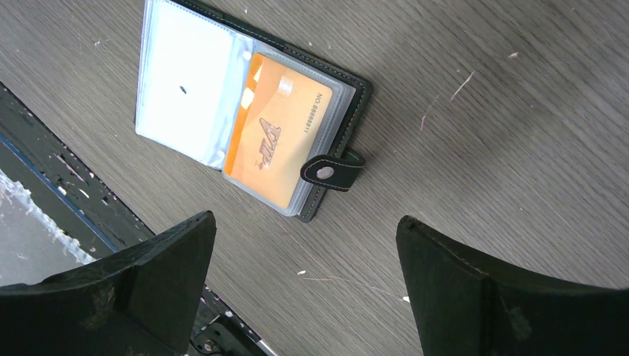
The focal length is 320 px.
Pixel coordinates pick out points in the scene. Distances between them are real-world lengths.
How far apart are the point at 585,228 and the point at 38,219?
0.49 m

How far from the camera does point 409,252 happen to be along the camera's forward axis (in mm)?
130

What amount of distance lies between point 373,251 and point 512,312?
0.16 m

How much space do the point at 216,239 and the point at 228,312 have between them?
8.1 cm

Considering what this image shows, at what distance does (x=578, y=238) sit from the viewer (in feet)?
0.56

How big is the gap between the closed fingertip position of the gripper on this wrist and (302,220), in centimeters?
7.7

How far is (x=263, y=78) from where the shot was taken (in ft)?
0.62

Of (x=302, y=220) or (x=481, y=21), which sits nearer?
(x=481, y=21)

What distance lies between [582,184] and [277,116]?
16.6 cm

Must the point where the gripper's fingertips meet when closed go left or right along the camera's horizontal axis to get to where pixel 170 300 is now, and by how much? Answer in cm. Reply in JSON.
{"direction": "left", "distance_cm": 4.2}

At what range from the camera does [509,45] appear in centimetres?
15.0

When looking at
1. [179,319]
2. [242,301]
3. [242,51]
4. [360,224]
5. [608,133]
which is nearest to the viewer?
[179,319]

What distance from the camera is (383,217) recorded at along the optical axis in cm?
20.8

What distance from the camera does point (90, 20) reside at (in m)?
0.23

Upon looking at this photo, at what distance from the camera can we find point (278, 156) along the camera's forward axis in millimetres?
203

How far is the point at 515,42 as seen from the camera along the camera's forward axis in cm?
14.9

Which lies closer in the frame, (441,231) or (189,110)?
(441,231)

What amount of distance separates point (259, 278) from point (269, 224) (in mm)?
57

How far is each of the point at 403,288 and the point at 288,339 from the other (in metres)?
0.13

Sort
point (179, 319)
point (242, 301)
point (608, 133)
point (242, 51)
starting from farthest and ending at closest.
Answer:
1. point (242, 301)
2. point (242, 51)
3. point (608, 133)
4. point (179, 319)

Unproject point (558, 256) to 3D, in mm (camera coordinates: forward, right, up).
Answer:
(177, 138, -42)

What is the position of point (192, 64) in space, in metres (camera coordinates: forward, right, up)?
(0.203, -0.075, 0.075)

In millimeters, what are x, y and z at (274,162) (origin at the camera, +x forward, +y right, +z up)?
(205, -23, 13)

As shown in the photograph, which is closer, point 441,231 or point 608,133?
point 608,133

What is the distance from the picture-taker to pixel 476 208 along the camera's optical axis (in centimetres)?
18.3

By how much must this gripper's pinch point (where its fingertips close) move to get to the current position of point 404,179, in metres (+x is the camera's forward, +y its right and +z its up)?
(0.043, 0.059, 0.020)

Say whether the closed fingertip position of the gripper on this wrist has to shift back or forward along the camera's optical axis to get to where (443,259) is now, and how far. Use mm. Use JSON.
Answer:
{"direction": "back", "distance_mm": 52}
